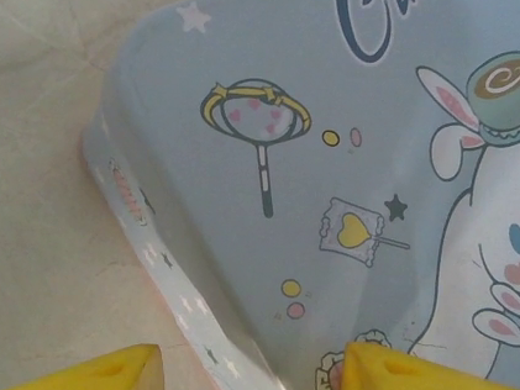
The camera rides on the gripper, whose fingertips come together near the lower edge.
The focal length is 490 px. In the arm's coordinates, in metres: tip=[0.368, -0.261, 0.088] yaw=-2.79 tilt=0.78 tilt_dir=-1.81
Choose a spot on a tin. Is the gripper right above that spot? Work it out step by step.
Tin: pixel (379, 174)
Where the gripper would land: (252, 371)
Gap right in the image ~ 0.027 m
Gap up in the image ~ 0.039 m
Image right, in the arm's axes = (cos(yaw), sin(yaw)) = (cos(-2.79), sin(-2.79)) = (-0.939, -0.344)
Image up, in the arm's axes = (-sin(yaw), cos(yaw)) = (0.344, -0.939)
Move = gap right * image right + gap up * image up = 0.027 * (-0.939, -0.344) + 0.039 * (0.344, -0.939) = (-0.012, -0.046) m
Goal = tip + move = (0.368, -0.261) + (-0.012, -0.046) = (0.356, -0.307) m
Length of the move = sqrt((-0.012)**2 + (-0.046)**2) = 0.048 m
Lined up (within 0.02 m)? 0.048 >= 0.02, so no
